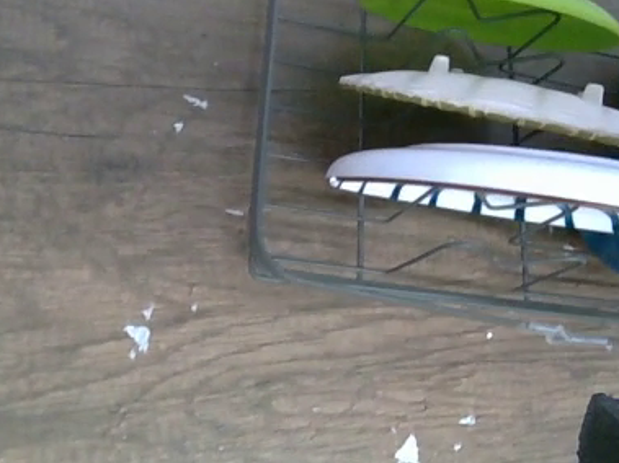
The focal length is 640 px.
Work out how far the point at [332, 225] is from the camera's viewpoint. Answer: About 384 mm
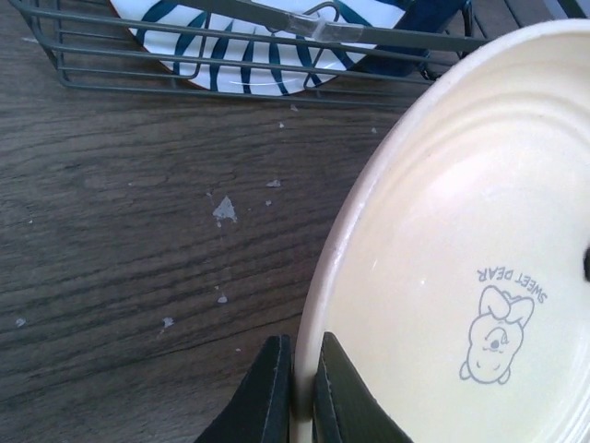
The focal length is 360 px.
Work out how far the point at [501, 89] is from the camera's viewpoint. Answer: About 114 mm
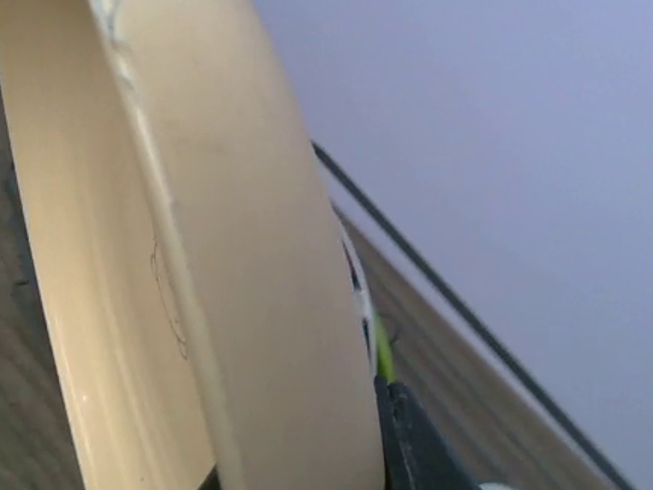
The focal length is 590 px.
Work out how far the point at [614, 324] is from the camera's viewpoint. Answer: About 499 mm
